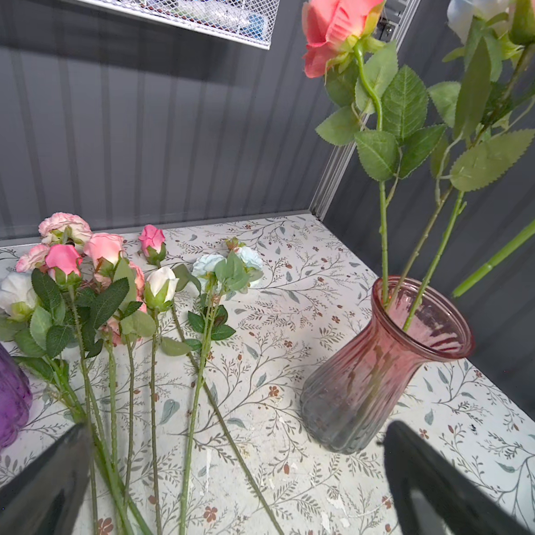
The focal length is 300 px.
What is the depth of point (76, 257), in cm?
42.6
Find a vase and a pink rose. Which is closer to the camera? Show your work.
Vase: pixel (354, 388), depth ≈ 33.3 cm
Pink rose: pixel (333, 19), depth ≈ 25.3 cm
Compare the depths: 25.3 < 33.3
Closer to the camera: pink rose
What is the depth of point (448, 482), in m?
0.069
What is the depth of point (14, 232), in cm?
55.1
